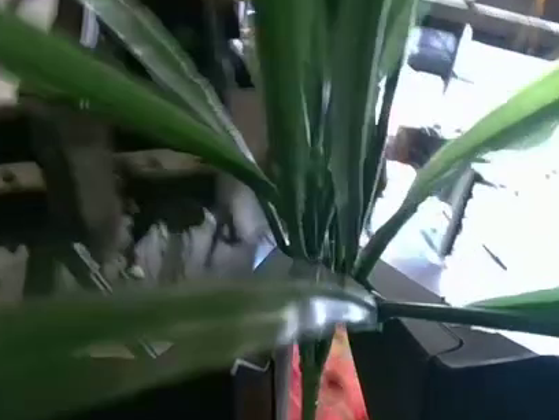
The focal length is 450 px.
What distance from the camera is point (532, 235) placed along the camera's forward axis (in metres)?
4.28

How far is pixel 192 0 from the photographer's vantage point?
19.6 cm

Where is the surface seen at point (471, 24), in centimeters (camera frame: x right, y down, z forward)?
(179.7, -173.3, 406.5)

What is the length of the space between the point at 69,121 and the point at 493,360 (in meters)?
0.17

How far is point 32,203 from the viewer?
19.4 centimetres

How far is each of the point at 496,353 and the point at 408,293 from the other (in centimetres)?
2.1

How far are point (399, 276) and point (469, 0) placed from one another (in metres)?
4.69

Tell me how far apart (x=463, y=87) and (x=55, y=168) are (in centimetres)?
462.1

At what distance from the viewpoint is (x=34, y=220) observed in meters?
0.20

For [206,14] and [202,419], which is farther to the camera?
[206,14]

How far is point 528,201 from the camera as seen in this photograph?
4333mm

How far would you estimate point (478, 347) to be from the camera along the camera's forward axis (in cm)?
6.1

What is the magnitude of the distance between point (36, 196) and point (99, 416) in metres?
0.18

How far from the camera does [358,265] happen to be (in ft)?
0.31

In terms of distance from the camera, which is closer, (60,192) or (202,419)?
(202,419)

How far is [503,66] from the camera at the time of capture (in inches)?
163.70

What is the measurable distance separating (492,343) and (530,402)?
0.82 inches

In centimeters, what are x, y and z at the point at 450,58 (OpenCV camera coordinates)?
(162.6, -144.4, 417.3)

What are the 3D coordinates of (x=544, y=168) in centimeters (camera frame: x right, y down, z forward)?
(265.6, -42.0, 439.8)

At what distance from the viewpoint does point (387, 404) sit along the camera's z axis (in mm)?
79
